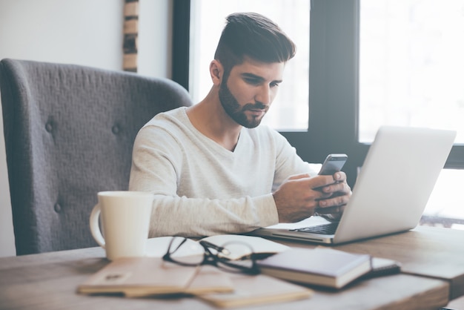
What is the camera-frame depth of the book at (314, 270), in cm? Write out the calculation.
Edges: (265, 258), (364, 274)
Actual size parallel to the image plane ~ 14.0 cm
Size in pixels = sqrt((364 - 265)**2 + (274 - 258)**2) = 100 px
Focal length ~ 510 px
Depth = focal length * actual size / size in pixels = 510 * 14.0 / 100 = 71.4 cm
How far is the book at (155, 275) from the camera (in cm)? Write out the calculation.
Edges: (76, 289), (233, 285)
Actual size parallel to the image plane ~ 20.1 cm
Size in pixels = sqrt((233 - 76)**2 + (289 - 285)**2) = 157 px
Depth = focal length * actual size / size in pixels = 510 * 20.1 / 157 = 65.3 cm
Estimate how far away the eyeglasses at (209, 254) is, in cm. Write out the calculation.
Edges: (161, 257), (259, 271)
Actual size parallel to the image plane ~ 16.2 cm
Size in pixels = sqrt((259 - 161)**2 + (271 - 257)**2) = 99 px
Depth = focal length * actual size / size in pixels = 510 * 16.2 / 99 = 83.5 cm
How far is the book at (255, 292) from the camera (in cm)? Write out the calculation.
Edges: (198, 297), (297, 285)
Actual size parallel to the image plane ~ 12.1 cm
Size in pixels = sqrt((297 - 198)**2 + (297 - 285)**2) = 100 px
Depth = focal length * actual size / size in pixels = 510 * 12.1 / 100 = 61.7 cm
